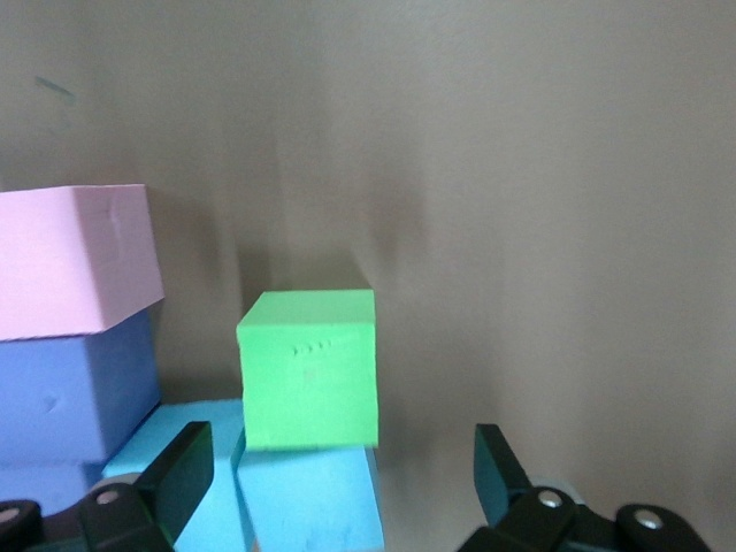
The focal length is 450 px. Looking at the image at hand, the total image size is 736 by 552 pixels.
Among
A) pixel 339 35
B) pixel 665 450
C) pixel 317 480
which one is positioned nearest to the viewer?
pixel 317 480

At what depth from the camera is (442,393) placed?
0.868 feet

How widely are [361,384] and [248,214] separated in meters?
0.12

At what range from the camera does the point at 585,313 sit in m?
0.26

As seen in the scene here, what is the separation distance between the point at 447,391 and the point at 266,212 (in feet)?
0.48

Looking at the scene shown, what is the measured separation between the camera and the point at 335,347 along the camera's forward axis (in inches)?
6.99

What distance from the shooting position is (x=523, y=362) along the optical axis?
0.860 ft

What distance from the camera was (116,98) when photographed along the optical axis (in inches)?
8.81

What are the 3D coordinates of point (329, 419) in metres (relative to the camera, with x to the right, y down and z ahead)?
(-0.017, 0.057, 0.184)

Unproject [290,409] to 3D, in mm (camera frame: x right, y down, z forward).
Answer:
(-33, 53, 182)

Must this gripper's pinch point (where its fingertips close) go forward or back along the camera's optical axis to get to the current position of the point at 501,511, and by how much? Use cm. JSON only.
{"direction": "back", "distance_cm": 4.9}

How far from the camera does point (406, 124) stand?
231 mm

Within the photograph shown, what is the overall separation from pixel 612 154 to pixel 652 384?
0.14 m

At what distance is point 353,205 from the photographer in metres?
0.24

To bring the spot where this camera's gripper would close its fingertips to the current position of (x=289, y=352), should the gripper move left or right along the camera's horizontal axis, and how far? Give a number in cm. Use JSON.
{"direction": "left", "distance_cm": 2.2}

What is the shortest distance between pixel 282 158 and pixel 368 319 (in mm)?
104

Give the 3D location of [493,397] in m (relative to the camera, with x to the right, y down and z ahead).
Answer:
(0.073, 0.070, 0.266)

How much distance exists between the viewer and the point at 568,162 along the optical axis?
0.24 meters

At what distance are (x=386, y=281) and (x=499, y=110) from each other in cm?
10.7

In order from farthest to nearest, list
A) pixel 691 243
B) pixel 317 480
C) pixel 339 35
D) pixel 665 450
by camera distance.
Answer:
pixel 665 450, pixel 691 243, pixel 339 35, pixel 317 480

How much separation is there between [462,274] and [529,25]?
131 mm

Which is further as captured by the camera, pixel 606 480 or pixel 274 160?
pixel 606 480

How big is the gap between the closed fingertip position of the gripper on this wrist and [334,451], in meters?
0.03

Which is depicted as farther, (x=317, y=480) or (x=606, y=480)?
(x=606, y=480)

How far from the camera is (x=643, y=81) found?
230 mm

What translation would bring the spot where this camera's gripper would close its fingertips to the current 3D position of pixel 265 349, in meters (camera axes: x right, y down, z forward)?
(-0.032, -0.035, 0.012)

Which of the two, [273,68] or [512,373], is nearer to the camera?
[273,68]
